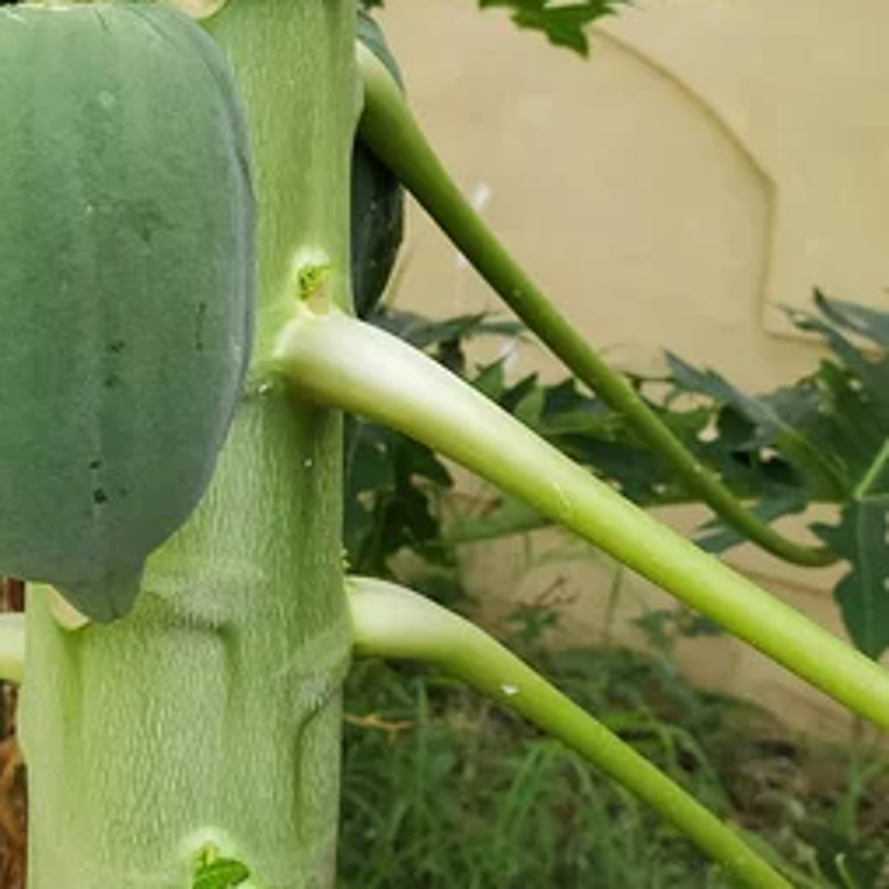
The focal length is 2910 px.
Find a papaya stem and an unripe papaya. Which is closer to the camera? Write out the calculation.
Papaya stem: at (540, 309), depth: about 105.0 cm
Unripe papaya: at (61, 281), depth: about 78.2 cm
Depths: 78.2 < 105.0
Closer: unripe papaya
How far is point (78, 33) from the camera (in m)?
0.793
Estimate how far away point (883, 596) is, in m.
1.519
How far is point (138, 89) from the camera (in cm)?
78.9
